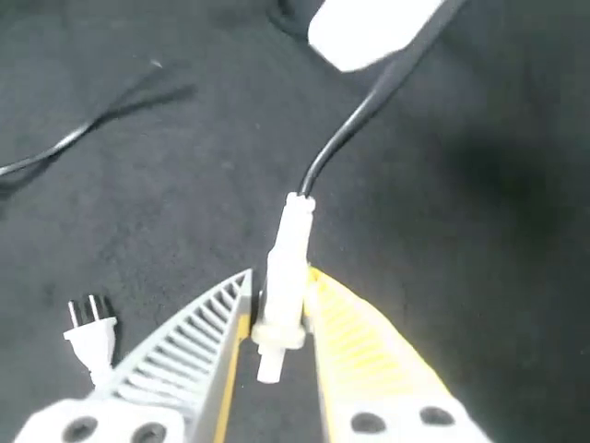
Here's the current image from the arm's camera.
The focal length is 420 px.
- 3D dist the spot at (110, 333) to the white two-prong plug seen at (93, 345): 10 millimeters.
- the spot at (466, 388) distance from lens: 196 millimeters.
- distant one of the spot at (42, 173), the spot at (475, 209): The spot at (42, 173).
- the spot at (457, 424) depth value: 73 millimeters.
